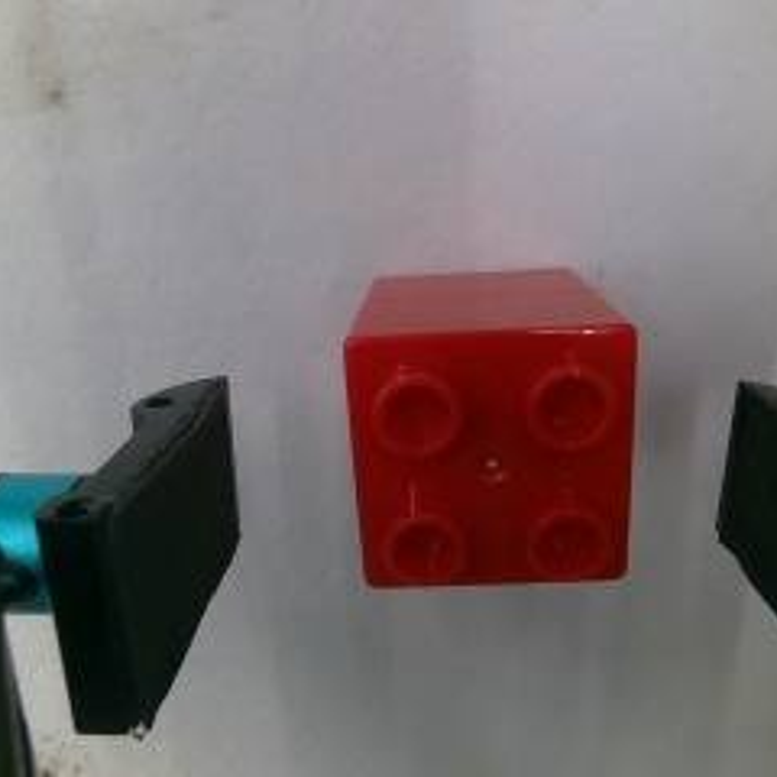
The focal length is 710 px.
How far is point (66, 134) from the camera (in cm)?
10.9
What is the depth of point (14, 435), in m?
0.125
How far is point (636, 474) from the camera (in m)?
0.122
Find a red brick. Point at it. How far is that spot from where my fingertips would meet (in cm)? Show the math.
Where the fingertips would meet: at (471, 435), depth ≈ 11.4 cm
Red brick: at (490, 428), depth ≈ 7.3 cm
Forward = object depth − fingertip depth = 7.3 − 11.4 = -4.1 cm
Right of the fingertips ≈ -0.1 cm
Down from the fingertips ≈ -0.3 cm
Straight-line distance = √(forward² + right² + down²) = √((-4.1)² + (-0.1)² + (-0.3)²) = 4.1 cm
